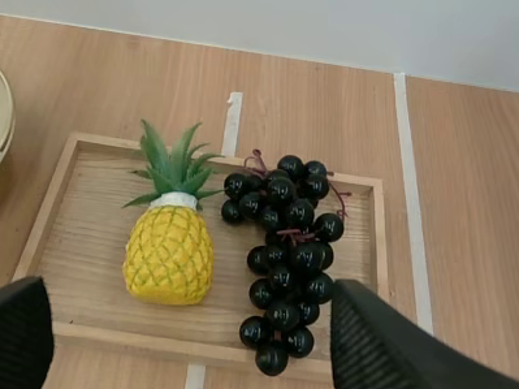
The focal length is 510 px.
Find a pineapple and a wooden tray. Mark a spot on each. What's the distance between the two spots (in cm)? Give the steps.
Pineapple: at (168, 266), depth ≈ 31.4 cm
Wooden tray: at (76, 249), depth ≈ 37.2 cm
Difference in the image plane ≈ 7.8 cm
Depth difference = 37.2 − 31.4 = 5.8 cm
Straight-line distance = √(difference in the image plane² + depth difference²) = √(7.8² + 5.8²) = 9.7 cm
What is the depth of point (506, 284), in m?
0.403
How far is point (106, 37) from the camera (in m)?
0.509
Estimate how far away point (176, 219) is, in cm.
33.4
